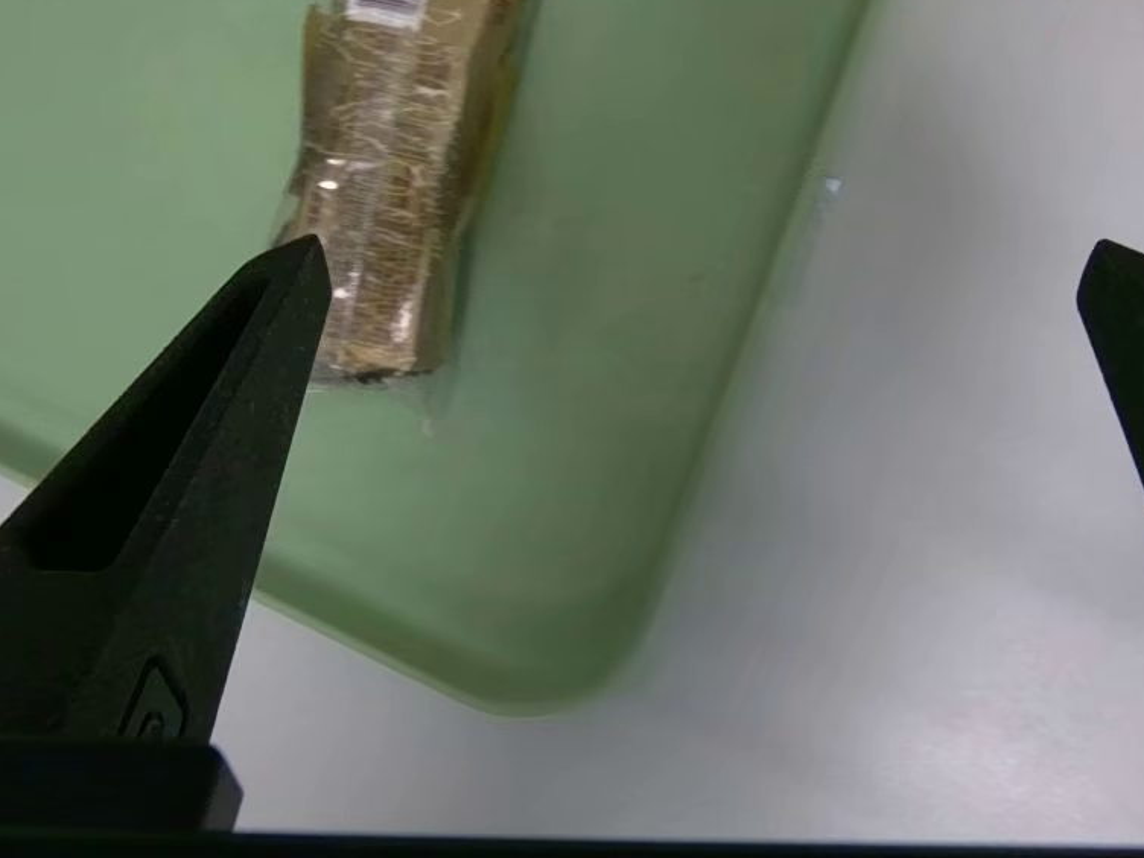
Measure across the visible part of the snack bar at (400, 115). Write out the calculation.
Actual size: about 4.3 cm
Opposite edges: (303, 97), (499, 135)
Size in the image = sqrt((499 - 303)^2 + (135 - 97)^2) = 200 px
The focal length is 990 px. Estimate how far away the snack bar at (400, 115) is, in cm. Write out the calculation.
Depth = focal length * actual size / size in the image = 990 * 4.3 / 200 = 21.3 cm
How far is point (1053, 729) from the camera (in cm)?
20.9
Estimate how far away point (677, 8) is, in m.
0.23
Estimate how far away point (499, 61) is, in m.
0.22
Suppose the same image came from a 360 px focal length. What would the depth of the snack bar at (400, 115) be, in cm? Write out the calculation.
Depth = focal length * actual size / size in the image = 360 * 4.3 / 200 = 7.7 cm
